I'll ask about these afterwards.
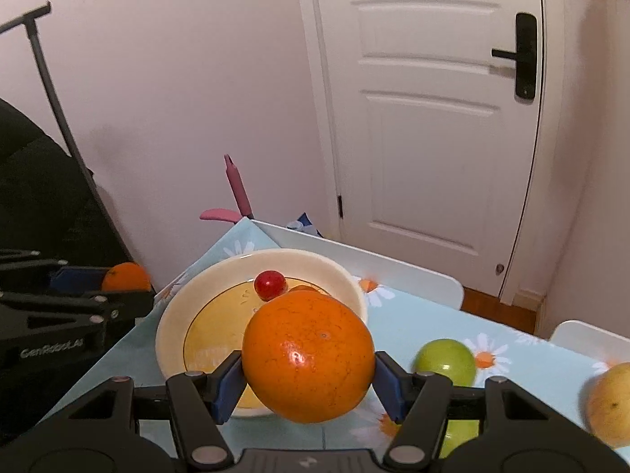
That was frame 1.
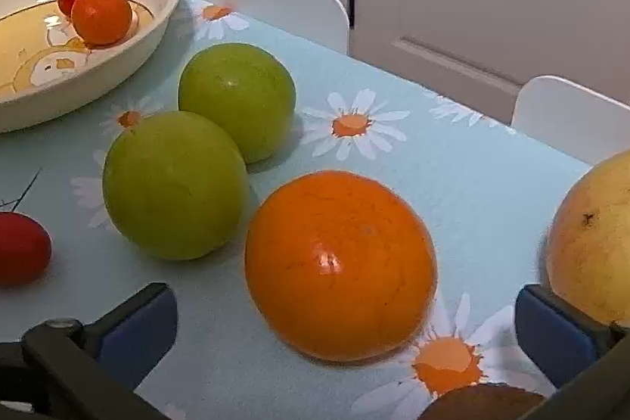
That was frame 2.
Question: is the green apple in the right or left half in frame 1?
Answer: Right

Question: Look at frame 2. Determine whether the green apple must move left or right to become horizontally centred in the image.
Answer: Right

